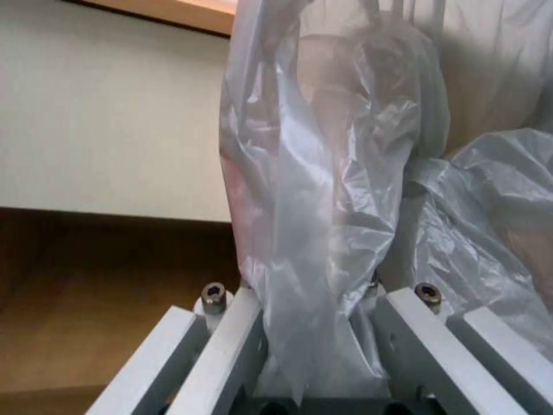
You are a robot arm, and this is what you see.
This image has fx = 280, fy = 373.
Guess how far point (169, 186) is from the lens.
approx. 28.2 cm
Work out how far point (54, 260) is from the camera's viewpoint.
approx. 51.6 cm
Is point (224, 46) nearer than 20 cm to the camera or not? Yes or no?
no
Checking: how far is point (84, 27) from my camera right now?
approx. 21.5 cm
Depth check: is point (126, 236) in front of point (88, 34) from the camera's point of view? Yes or no?
no
Find the real distance, not the image one, between point (224, 46) and point (124, 150).
approx. 11.7 cm
Say how far point (54, 260) is from point (169, 186).
approx. 39.3 cm
